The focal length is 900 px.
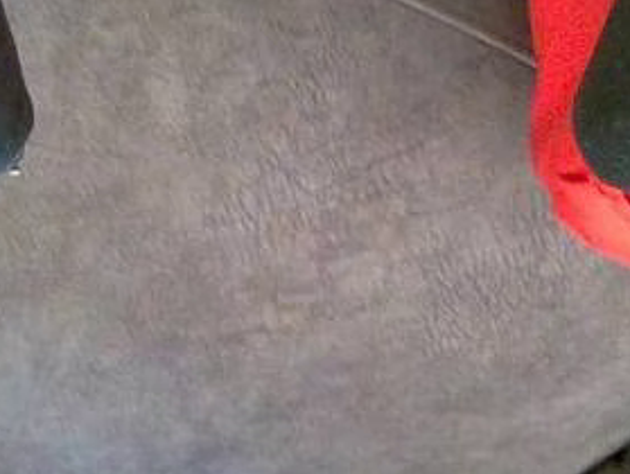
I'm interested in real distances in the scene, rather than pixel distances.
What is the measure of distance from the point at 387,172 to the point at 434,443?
0.154m

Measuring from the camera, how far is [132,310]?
32.9 centimetres

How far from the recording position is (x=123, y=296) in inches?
12.77

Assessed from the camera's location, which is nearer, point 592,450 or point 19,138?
point 19,138

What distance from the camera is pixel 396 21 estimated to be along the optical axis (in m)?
0.313

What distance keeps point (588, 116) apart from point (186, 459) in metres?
0.328

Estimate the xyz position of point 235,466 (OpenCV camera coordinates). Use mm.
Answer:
(-36, 103, 404)

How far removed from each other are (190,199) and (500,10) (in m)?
0.139

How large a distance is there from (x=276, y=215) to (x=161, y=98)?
0.193 ft

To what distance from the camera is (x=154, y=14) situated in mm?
281

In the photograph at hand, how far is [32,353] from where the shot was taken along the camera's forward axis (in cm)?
33.7

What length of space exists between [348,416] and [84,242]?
0.474 feet

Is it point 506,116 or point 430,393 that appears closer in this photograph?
point 506,116

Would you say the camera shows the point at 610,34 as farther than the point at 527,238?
No

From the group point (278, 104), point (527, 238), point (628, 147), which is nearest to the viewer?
point (628, 147)

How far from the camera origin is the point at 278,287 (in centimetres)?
33.2

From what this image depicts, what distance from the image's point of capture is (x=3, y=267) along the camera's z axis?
12.17 inches

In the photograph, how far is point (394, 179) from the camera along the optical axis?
32.0 centimetres

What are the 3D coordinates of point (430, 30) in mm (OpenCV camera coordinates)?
(41, -74, 318)

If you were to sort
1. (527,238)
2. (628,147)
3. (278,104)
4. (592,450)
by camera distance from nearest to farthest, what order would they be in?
(628,147), (278,104), (527,238), (592,450)

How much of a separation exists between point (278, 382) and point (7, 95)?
11.09 inches

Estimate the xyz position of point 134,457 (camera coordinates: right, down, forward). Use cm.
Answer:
(-7.9, 9.6, 39.0)

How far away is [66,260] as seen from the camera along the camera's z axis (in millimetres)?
311
